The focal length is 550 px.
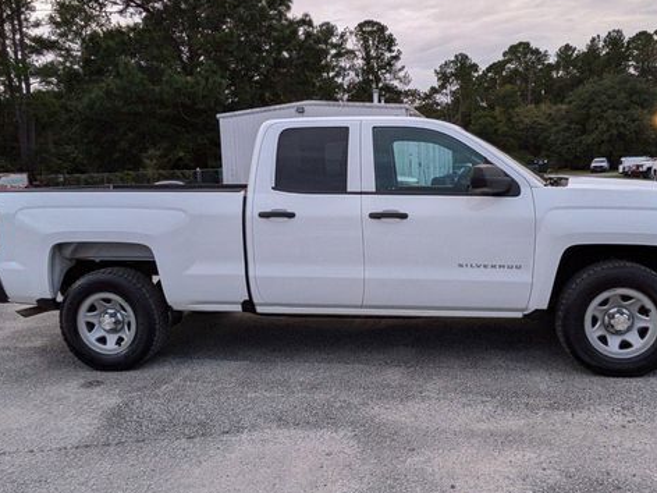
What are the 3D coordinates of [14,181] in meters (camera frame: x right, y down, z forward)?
(-10.76, -2.26, 19.67)

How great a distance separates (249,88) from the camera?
30307 millimetres

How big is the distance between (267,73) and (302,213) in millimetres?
28425

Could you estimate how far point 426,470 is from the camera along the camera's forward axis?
9.61ft

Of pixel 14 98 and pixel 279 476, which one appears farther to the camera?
pixel 14 98

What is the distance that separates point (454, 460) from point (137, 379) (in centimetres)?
264

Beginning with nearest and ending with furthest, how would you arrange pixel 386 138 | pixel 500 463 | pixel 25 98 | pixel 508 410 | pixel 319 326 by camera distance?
pixel 500 463 → pixel 508 410 → pixel 386 138 → pixel 319 326 → pixel 25 98

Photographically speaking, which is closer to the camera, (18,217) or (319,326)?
(18,217)

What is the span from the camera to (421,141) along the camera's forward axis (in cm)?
419

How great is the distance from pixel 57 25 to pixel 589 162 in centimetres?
5429

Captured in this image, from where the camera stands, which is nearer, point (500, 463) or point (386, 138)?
point (500, 463)

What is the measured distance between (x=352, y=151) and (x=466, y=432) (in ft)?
7.18

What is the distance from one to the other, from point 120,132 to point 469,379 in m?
30.3

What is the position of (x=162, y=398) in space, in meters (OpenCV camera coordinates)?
(-1.18, 1.08, 4.06)

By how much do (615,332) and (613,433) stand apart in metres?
1.01

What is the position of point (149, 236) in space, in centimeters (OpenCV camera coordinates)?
(-141, -9, 446)

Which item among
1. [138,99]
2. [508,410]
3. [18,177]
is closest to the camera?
[508,410]

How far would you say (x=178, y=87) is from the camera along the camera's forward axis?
26628mm

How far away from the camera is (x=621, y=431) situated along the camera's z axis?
318cm

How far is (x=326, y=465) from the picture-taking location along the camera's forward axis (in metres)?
3.03

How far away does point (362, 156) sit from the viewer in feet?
13.8

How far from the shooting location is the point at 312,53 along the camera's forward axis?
32.1m

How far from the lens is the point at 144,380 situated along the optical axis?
4.44 m
